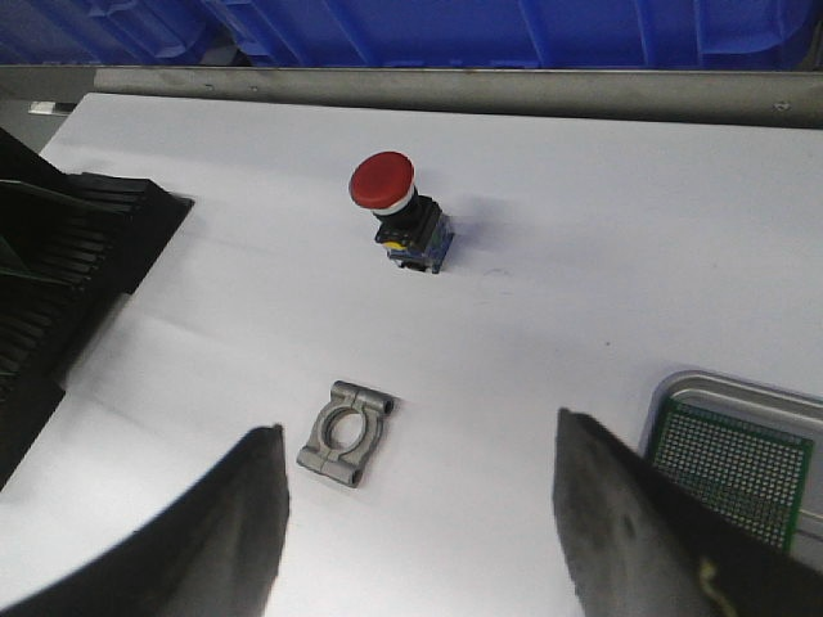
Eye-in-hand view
(1) What's the planar correction from the current tool axis to the red button? Reply in plain English.
Solution: 0.7 inches left and 0.4 inches up in the end effector's frame.
